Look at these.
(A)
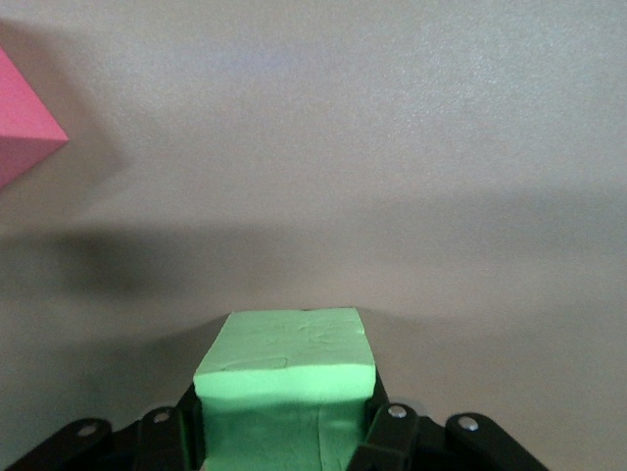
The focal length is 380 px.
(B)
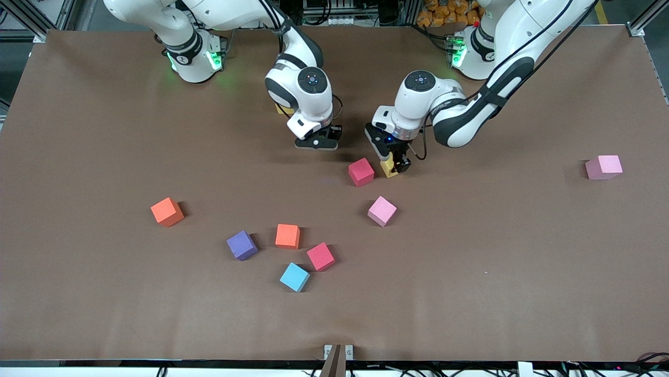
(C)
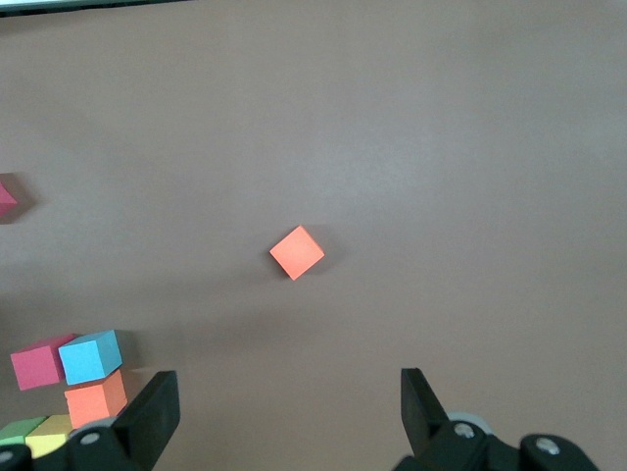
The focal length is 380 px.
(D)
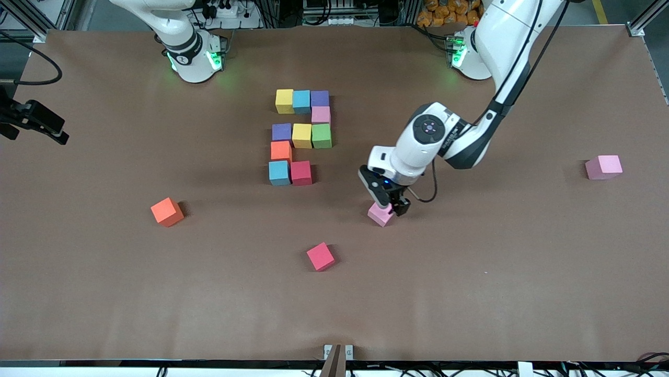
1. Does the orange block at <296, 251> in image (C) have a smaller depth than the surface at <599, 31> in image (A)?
no
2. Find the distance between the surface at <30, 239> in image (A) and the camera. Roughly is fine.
about 7 inches
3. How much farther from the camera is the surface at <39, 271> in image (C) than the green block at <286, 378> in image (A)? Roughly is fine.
20 inches
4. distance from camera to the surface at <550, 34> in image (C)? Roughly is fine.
about 25 inches
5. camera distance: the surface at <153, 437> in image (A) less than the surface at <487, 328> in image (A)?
yes
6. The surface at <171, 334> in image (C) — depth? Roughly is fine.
about 25 inches
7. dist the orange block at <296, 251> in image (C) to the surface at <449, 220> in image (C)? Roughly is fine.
about 11 inches
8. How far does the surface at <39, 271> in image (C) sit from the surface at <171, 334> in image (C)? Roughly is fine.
about 10 inches
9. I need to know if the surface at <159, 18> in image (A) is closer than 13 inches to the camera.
yes
